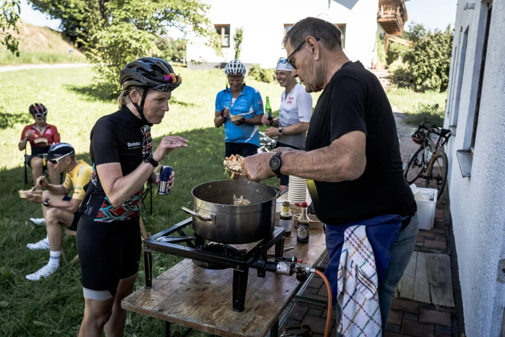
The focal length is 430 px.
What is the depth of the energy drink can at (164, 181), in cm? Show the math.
Edge pixels: (166, 165), (162, 195)
Physical span ≈ 20.3 cm
Span in the image = √((166 − 162)² + (195 − 165)²) = 30 px
Depth = focal length × physical span ÷ span in the image = 430 × 20.3 ÷ 30 = 291.0 cm
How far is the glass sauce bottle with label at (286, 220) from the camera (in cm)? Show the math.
Edge pixels: (287, 200), (285, 236)
Physical span ≈ 26.1 cm
Span in the image = √((287 − 285)² + (236 − 200)²) = 36 px
Depth = focal length × physical span ÷ span in the image = 430 × 26.1 ÷ 36 = 311.8 cm
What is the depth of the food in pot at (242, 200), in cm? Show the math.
Edge pixels: (233, 201), (250, 201)
Physical span ≈ 10.8 cm
Span in the image = 250 − 233 = 17 px
Depth = focal length × physical span ÷ span in the image = 430 × 10.8 ÷ 17 = 273.2 cm
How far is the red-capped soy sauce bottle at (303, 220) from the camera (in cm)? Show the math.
Edge pixels: (304, 201), (302, 243)
Physical span ≈ 29.6 cm
Span in the image = √((304 − 302)² + (243 − 201)²) = 42 px
Depth = focal length × physical span ÷ span in the image = 430 × 29.6 ÷ 42 = 303.0 cm
